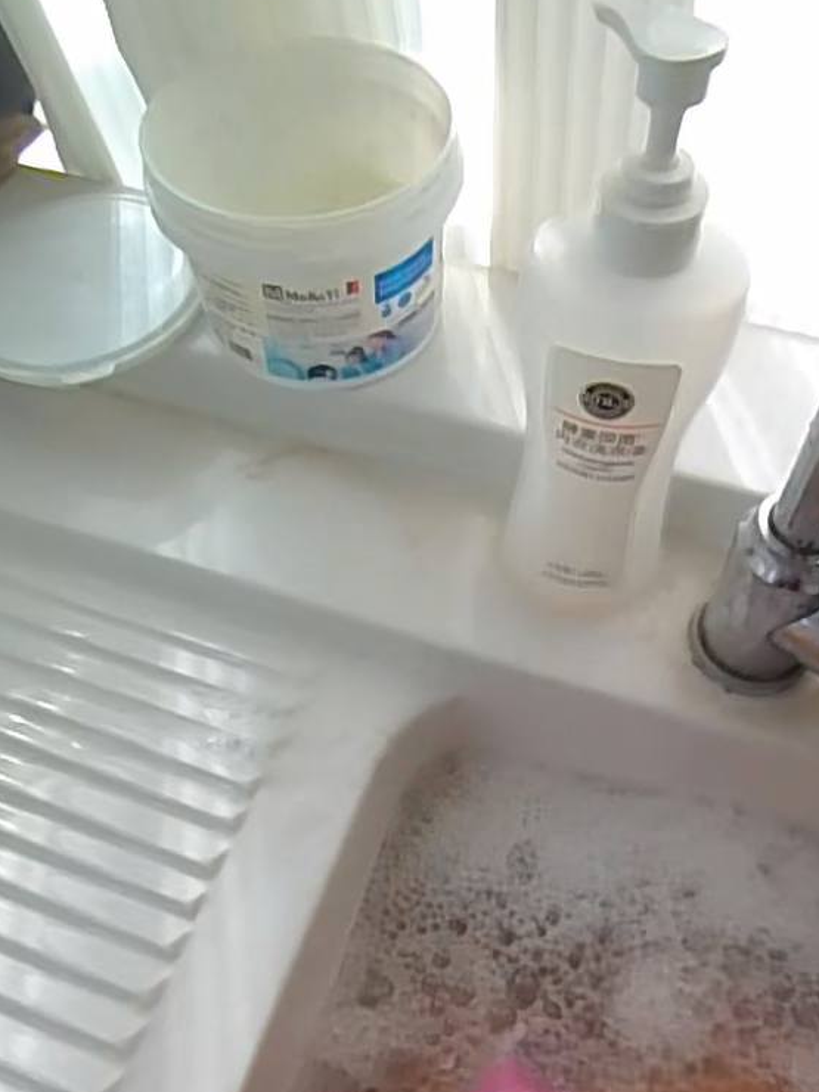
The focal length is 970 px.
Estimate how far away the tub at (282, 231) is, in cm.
41.2
